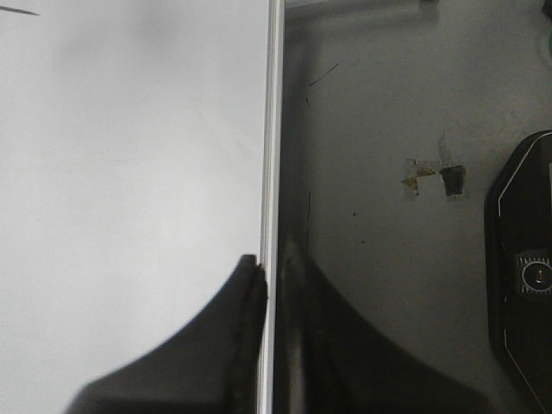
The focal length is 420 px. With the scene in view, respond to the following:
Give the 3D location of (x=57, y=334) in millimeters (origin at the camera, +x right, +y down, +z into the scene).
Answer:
(-196, 131, 381)

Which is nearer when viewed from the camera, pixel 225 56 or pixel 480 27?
pixel 225 56

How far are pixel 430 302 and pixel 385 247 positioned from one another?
5.77 inches

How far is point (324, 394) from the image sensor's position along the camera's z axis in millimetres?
70

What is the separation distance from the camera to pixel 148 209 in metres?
0.380

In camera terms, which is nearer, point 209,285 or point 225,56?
point 209,285

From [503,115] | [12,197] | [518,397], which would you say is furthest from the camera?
[503,115]

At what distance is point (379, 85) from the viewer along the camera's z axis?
1011mm

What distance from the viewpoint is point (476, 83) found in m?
0.941

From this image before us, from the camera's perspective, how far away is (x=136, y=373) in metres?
0.062

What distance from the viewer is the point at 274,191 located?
0.385m

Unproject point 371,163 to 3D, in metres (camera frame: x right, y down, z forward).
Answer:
(0.222, -0.057, 0.993)

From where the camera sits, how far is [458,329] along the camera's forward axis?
892 mm

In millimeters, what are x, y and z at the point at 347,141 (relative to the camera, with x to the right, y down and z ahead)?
(170, -111, 1019)

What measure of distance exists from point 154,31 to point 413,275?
0.752m

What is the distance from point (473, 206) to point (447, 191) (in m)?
0.060

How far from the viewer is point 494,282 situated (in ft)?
2.803

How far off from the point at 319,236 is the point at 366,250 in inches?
4.54

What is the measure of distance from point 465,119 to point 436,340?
0.481 metres

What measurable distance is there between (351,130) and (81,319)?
30.52 inches

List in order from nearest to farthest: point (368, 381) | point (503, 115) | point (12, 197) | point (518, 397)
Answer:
point (368, 381) < point (12, 197) < point (518, 397) < point (503, 115)

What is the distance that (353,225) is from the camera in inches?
38.94

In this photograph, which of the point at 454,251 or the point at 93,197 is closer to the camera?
the point at 93,197
